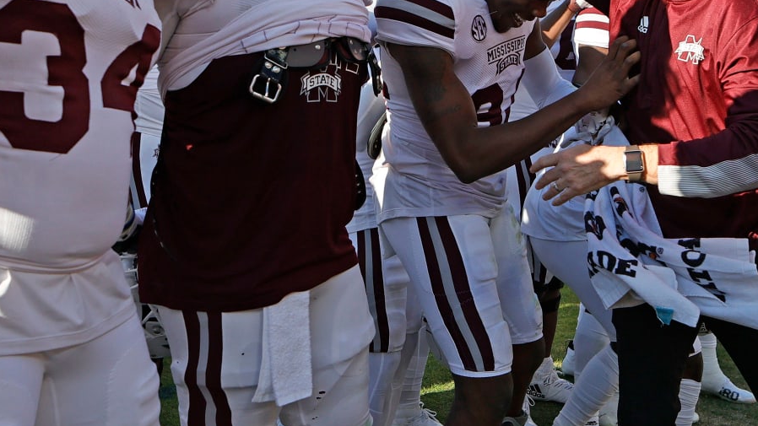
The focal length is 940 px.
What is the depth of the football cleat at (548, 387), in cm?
489.8
